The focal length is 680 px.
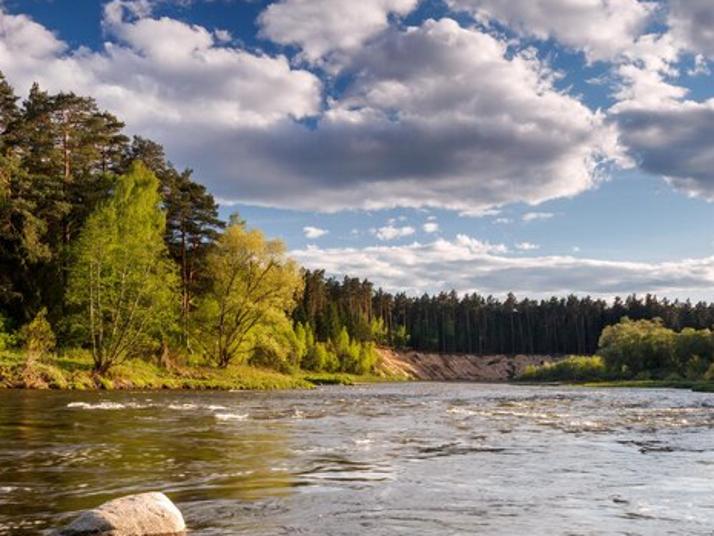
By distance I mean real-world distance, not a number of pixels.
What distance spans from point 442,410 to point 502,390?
43.8 metres

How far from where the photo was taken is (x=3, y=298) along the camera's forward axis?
63.1m

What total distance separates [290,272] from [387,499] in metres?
60.3

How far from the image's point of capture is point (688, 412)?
38.7 m

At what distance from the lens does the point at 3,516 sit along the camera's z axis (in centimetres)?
989

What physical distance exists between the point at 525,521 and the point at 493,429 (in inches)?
657

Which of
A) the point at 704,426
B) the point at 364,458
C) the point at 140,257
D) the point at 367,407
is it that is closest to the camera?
the point at 364,458

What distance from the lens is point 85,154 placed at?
72.3m

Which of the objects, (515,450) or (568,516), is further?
(515,450)

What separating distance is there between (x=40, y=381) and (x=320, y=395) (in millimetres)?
21278

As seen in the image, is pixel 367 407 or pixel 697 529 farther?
pixel 367 407

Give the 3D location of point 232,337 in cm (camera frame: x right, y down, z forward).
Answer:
(-1300, 723, 7011)

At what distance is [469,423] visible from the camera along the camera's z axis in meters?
29.8

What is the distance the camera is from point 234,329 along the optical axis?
229ft

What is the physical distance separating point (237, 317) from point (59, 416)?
43.4 meters

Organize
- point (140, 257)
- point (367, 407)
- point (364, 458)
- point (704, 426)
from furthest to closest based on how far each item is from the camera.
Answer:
point (140, 257) → point (367, 407) → point (704, 426) → point (364, 458)

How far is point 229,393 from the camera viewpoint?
170ft

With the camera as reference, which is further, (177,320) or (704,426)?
(177,320)

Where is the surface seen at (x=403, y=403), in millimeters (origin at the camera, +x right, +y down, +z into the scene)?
(3163, 9333, 46542)

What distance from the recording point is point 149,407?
109ft

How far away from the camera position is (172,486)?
12.9 m

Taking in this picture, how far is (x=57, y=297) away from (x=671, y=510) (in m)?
62.8

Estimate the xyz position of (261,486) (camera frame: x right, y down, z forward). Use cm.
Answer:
(-188, 430, 1318)
